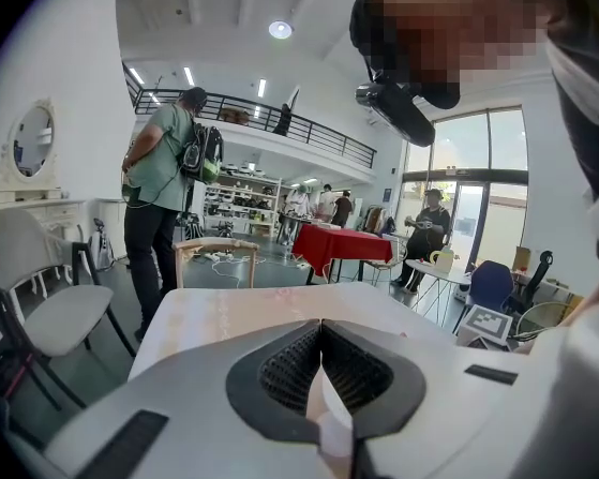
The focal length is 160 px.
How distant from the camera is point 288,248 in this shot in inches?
136.08

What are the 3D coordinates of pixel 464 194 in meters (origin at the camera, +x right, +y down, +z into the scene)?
(3.824, -1.086, 2.619)

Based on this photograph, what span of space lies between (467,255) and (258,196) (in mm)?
5239

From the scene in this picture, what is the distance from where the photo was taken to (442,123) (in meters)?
2.922

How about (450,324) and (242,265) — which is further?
(242,265)

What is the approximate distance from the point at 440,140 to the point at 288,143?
417.5 centimetres

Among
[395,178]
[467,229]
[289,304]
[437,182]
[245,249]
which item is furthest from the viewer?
[395,178]

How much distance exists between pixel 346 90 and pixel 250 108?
3.061 metres

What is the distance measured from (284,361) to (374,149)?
6.276 m

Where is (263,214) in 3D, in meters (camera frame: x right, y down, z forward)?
(-0.994, -0.667, 4.389)

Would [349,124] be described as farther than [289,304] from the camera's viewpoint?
Yes

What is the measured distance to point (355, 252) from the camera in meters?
1.320

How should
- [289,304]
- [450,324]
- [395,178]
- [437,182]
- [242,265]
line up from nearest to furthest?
1. [289,304]
2. [450,324]
3. [242,265]
4. [437,182]
5. [395,178]

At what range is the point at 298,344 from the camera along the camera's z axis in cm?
8.0

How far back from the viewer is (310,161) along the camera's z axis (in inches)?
168.33

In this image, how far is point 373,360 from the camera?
2.22 inches

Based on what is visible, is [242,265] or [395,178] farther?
[395,178]

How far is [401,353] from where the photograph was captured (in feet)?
0.185

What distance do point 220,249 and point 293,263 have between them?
1.937 meters

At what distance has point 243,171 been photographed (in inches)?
151.29

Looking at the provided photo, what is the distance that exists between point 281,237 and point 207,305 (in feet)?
11.114

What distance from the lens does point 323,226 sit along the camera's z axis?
1562 mm

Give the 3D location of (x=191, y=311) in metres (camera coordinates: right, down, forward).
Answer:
(-0.226, 0.146, 0.294)
